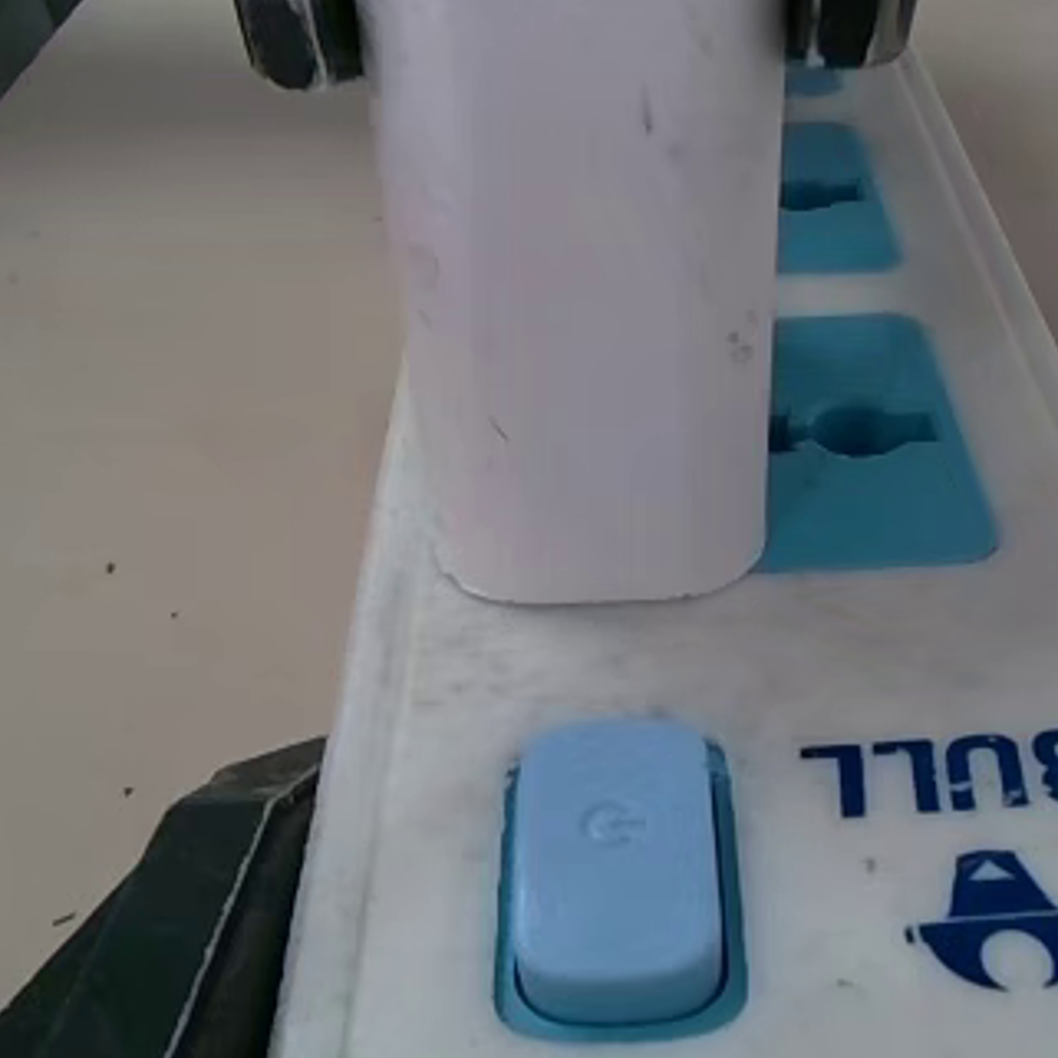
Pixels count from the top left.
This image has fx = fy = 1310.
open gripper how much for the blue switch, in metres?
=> 0.012 m
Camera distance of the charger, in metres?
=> 0.076 m
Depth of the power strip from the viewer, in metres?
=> 0.073 m
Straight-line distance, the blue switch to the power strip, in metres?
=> 0.024 m
